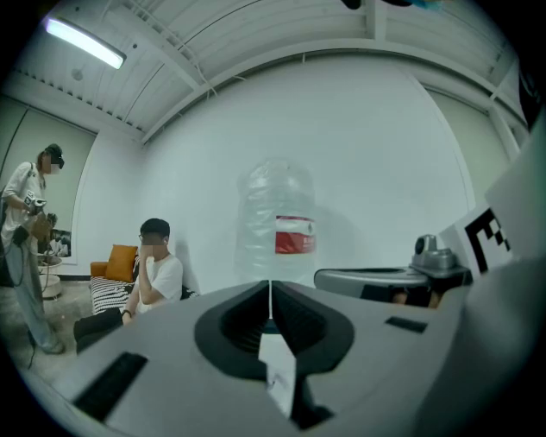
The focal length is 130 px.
Find which of point (391, 175) and point (196, 151) lies farther from the camera.
Answer:
Point (196, 151)
Does point (240, 151) or point (332, 223) sit farther from the camera?
Answer:
Point (240, 151)
Point (172, 209) — depth?
Answer:
40.1 inches
